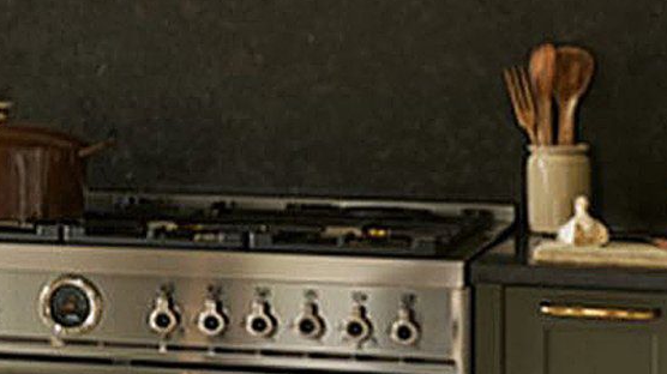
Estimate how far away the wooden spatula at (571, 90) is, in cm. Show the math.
Edge pixels: (579, 46), (565, 146)
Real size across the line of sight ≈ 17.9 cm
Size in the image = √((579 - 565)² + (146 - 46)²) = 101 px
Focal length ≈ 2620 px
Depth = focal length · real size / size in the image = 2620 · 17.9 / 101 = 464.3 cm
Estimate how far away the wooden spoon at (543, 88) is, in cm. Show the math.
Edge pixels: (544, 43), (541, 147)
Real size across the line of sight ≈ 18.6 cm
Size in the image = √((544 - 541)² + (147 - 43)²) = 104 px
Depth = focal length · real size / size in the image = 2620 · 18.6 / 104 = 468.6 cm
